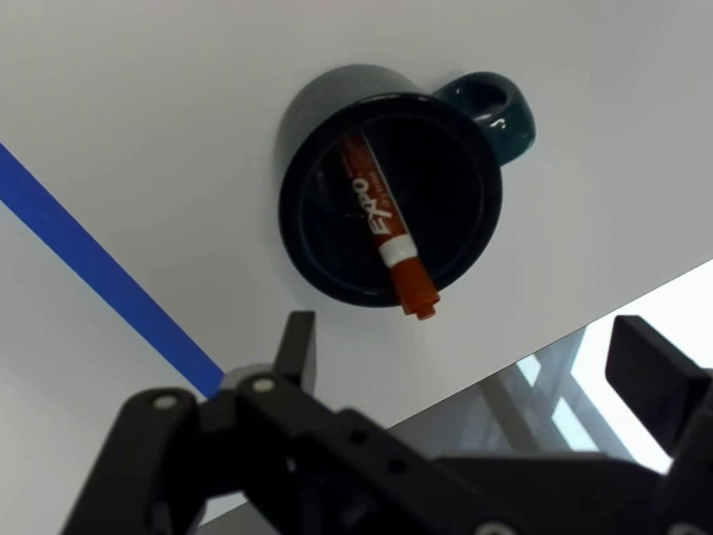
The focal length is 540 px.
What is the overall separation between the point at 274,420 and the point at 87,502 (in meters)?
0.033

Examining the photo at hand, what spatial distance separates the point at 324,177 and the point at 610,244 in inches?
8.69

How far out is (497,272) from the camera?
0.382m

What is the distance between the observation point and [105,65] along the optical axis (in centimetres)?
27.4

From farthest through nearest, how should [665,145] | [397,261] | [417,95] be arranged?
[665,145], [397,261], [417,95]

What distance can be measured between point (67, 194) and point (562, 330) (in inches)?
13.87

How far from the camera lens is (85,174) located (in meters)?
0.299

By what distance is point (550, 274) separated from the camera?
1.283ft

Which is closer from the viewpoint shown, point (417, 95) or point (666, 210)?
point (417, 95)

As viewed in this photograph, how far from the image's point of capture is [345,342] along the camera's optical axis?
39.0 cm

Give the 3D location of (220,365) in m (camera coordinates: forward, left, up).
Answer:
(0.381, 0.095, -0.068)

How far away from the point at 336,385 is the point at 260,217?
0.491ft

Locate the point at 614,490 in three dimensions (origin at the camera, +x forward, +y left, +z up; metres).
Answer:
(0.088, -0.042, -0.036)

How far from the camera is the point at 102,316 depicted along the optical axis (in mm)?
346

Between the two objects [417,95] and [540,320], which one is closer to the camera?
[417,95]

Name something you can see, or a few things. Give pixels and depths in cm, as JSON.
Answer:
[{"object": "red-orange marker", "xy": [388, 224], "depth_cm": 25.6}]

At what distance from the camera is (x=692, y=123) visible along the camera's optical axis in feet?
1.145

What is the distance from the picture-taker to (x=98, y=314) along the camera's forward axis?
1.130ft
